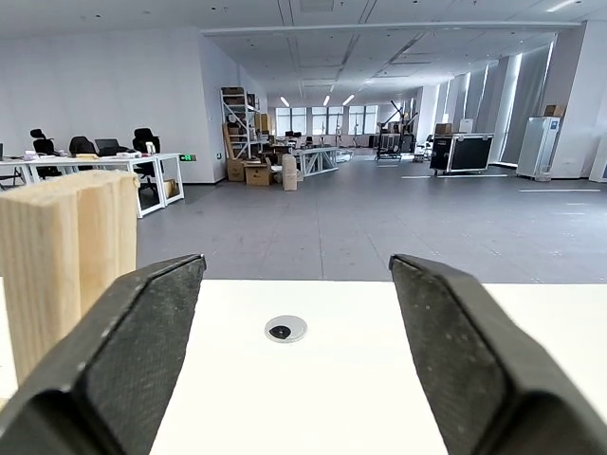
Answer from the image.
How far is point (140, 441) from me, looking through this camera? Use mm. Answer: 63 millimetres
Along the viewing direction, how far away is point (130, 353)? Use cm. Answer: 6.0 centimetres
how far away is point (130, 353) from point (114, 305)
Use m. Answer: 0.011 metres
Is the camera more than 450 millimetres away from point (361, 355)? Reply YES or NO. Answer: NO
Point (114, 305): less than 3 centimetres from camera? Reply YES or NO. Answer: NO
